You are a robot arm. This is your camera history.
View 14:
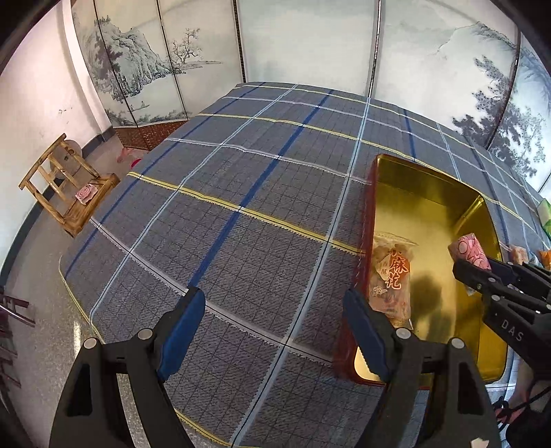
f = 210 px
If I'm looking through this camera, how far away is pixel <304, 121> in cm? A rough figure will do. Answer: 36 centimetres
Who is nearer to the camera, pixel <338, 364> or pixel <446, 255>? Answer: pixel <338, 364>
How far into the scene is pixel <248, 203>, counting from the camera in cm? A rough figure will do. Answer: 25 centimetres
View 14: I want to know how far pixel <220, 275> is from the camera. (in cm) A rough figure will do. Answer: 20 centimetres
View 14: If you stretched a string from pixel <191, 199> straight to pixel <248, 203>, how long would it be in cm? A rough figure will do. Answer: 8 centimetres
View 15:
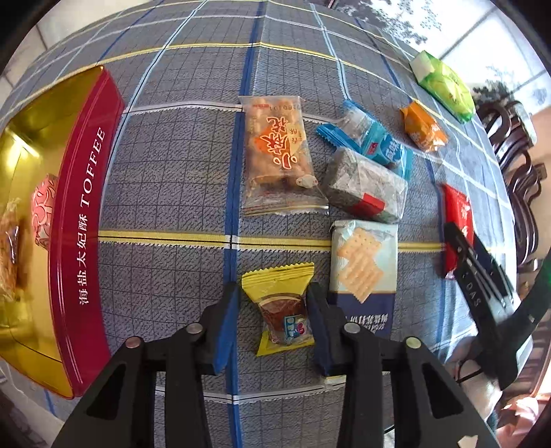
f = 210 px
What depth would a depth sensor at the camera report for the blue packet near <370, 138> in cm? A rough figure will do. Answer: 15 centimetres
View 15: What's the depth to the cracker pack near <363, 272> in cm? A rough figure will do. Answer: 13 centimetres
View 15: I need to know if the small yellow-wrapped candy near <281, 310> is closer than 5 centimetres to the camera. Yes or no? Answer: no
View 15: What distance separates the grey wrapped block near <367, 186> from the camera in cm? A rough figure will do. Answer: 13 centimetres
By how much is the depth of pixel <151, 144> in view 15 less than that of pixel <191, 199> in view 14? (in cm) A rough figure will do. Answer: 13 centimetres
